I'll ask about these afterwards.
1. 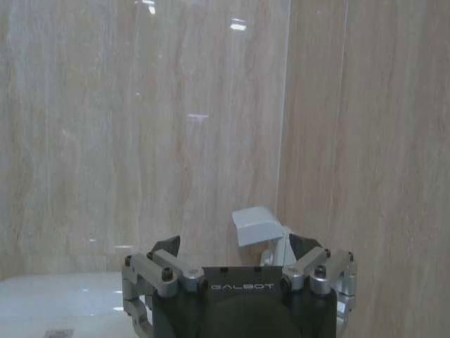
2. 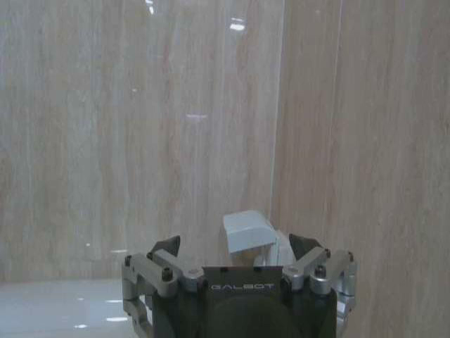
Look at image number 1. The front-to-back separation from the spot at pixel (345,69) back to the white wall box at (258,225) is 94 mm.
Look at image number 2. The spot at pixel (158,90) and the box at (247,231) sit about 350 mm from each other.
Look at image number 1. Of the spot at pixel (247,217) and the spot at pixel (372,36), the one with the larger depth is the spot at pixel (247,217).
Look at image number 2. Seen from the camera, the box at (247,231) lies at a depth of 518 mm.
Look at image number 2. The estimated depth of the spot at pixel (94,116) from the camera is 559 mm.
